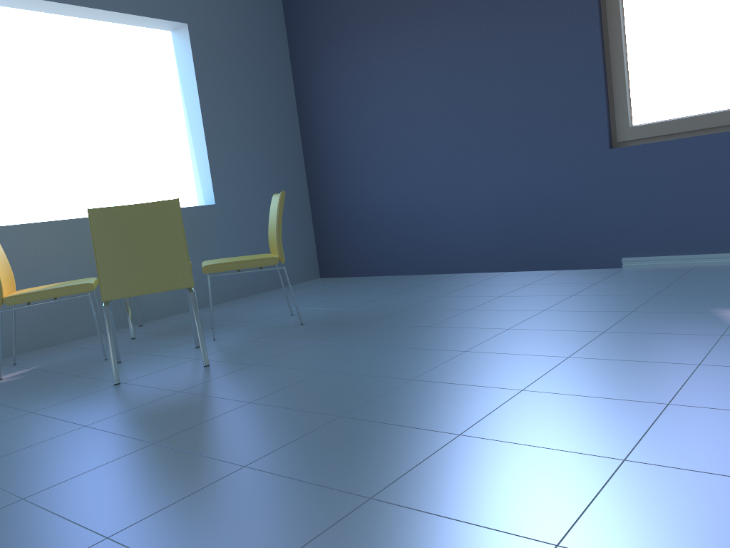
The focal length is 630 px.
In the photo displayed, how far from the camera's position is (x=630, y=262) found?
3759 millimetres

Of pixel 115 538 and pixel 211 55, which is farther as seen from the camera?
pixel 211 55

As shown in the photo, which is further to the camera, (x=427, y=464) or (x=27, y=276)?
(x=27, y=276)

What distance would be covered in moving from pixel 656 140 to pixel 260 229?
2.82m

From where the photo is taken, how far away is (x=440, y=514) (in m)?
1.17

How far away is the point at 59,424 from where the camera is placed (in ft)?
6.78

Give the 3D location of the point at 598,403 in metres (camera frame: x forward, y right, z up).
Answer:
(1.63, 0.60, -0.33)

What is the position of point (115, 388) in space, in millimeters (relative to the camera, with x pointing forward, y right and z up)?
(2450, -965, -443)

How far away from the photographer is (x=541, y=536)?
1056 millimetres

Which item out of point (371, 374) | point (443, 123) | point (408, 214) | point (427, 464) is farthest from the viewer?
point (408, 214)

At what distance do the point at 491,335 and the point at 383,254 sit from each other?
8.08 ft

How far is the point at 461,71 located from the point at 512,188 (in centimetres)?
86

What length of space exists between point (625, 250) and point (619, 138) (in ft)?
2.16

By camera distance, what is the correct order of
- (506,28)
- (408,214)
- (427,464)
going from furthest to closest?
1. (408,214)
2. (506,28)
3. (427,464)

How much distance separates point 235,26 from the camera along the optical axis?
4755mm

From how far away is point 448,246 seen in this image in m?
4.54

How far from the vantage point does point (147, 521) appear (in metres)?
1.29

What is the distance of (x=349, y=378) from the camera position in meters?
2.16

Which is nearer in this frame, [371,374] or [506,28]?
[371,374]

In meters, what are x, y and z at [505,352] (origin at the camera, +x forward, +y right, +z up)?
(2.24, 0.50, -0.28)

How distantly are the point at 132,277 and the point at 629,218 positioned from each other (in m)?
2.78

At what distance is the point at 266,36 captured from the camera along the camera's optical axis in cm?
499

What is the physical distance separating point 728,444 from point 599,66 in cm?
292
